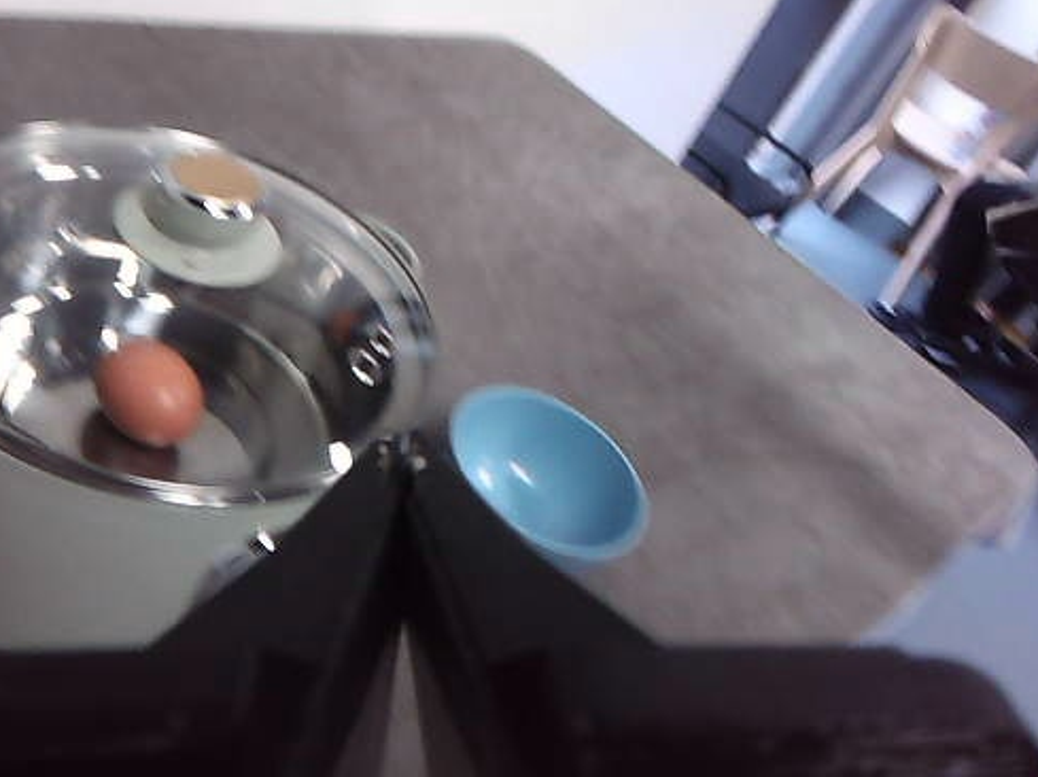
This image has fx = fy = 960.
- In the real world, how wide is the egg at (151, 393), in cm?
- 4.4 cm
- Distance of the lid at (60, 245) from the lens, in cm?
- 46.2 cm
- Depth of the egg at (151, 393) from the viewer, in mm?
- 471 mm
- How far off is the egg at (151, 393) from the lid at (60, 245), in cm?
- 8.4 cm
